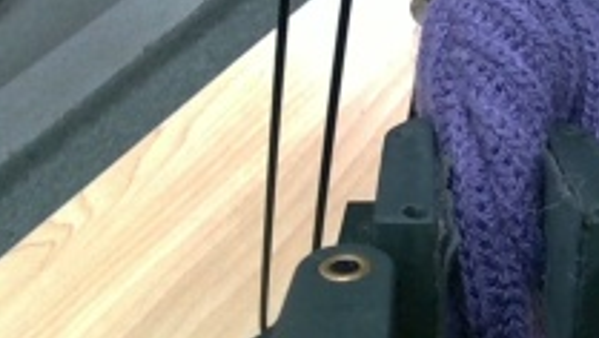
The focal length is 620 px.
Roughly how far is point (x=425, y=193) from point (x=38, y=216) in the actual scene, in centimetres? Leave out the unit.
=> 124.1
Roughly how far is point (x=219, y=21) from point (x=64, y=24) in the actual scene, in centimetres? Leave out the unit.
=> 38.3
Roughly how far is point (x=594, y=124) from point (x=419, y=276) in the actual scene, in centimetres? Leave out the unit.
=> 5.1
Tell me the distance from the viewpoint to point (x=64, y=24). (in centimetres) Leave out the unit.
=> 151.4
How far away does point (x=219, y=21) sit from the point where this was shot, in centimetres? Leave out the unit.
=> 136.9
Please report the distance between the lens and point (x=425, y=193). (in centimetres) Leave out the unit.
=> 8.2
